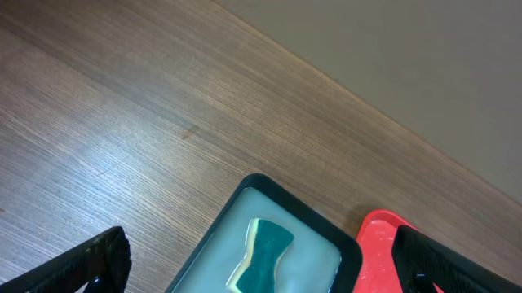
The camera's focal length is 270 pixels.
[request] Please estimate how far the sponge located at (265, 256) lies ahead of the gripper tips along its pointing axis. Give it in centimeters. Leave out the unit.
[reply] 15
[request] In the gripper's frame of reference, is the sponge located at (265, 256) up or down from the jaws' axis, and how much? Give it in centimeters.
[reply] 18 down
